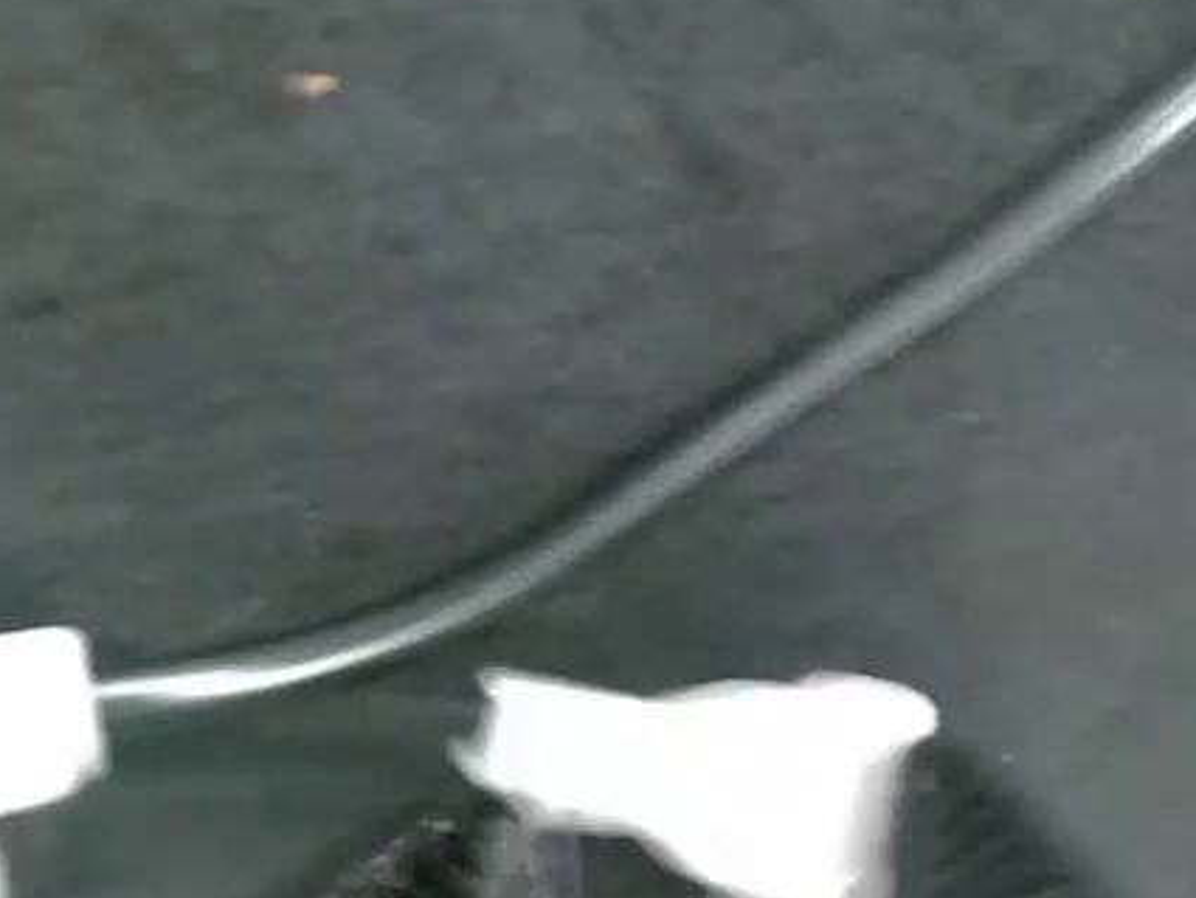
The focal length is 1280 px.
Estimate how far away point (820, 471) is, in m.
0.116
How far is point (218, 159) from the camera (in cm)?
8.7
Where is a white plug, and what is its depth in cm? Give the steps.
Location: (696, 753)
Opposite edges: (501, 801), (893, 804)
Size in pixels = sqrt((893 - 501)^2 + (804 - 801)^2) = 392 px
Real size ≈ 3.5 cm
Depth = focal length * real size / size in pixels = 1280 * 3.5 / 392 = 11.4 cm
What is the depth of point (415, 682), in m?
0.107
